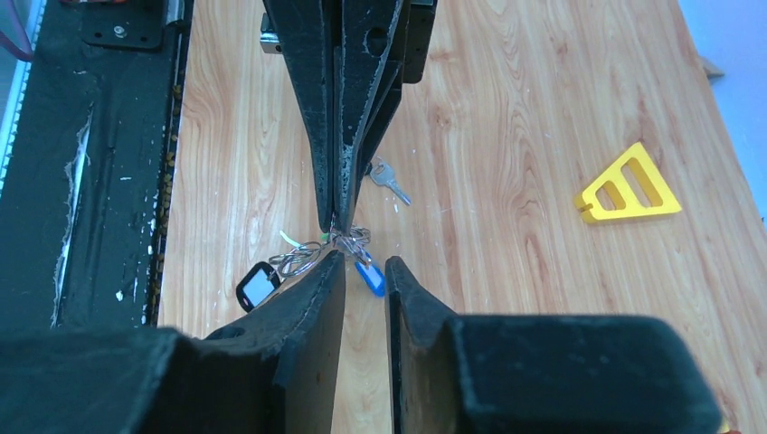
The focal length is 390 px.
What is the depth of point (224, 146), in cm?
37.8
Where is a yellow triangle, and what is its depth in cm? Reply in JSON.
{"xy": [635, 158], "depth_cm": 46.9}
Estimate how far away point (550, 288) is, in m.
0.405
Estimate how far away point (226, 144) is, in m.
0.380
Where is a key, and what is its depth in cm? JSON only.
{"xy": [382, 174], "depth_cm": 40.3}
